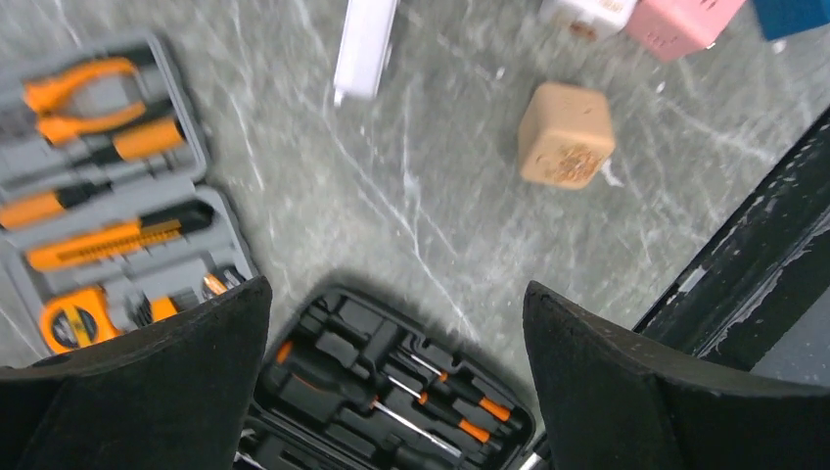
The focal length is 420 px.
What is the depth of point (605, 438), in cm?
8.4
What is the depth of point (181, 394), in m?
0.090
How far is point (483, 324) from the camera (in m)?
0.409
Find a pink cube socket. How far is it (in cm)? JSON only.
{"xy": [678, 26], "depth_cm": 30.7}
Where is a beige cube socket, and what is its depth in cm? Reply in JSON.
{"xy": [566, 131], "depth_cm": 29.9}
